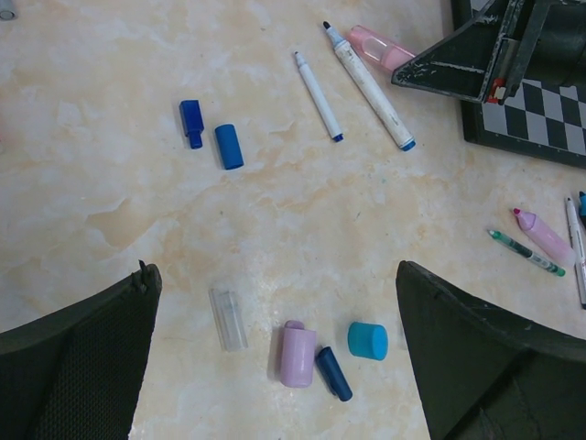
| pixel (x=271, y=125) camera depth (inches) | 12.6 |
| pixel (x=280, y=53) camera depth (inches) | 13.3 |
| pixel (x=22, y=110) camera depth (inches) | 9.5 |
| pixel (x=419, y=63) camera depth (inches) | 13.9 |
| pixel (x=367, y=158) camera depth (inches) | 14.1 |
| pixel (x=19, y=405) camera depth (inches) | 2.6 |
